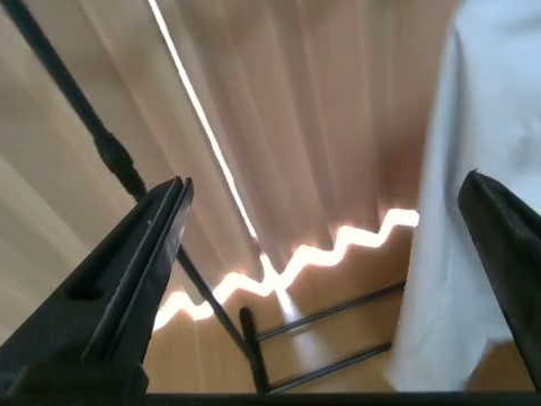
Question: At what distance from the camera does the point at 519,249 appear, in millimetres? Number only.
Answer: 118

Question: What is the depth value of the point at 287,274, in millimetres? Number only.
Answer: 1187

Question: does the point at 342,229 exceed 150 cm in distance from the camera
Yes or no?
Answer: no

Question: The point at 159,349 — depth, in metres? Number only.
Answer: 1.153

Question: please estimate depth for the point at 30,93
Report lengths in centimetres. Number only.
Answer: 68.9

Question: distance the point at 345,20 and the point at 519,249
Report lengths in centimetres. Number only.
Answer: 72.0

